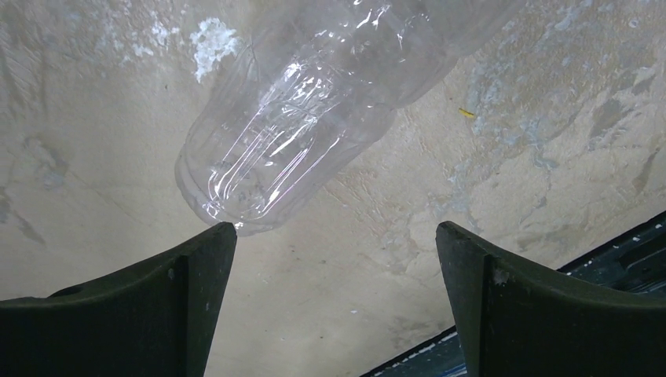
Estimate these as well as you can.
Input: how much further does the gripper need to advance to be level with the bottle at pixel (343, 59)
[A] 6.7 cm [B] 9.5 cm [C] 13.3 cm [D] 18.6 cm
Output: [A]
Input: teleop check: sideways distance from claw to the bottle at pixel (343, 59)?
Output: right 0.4 cm
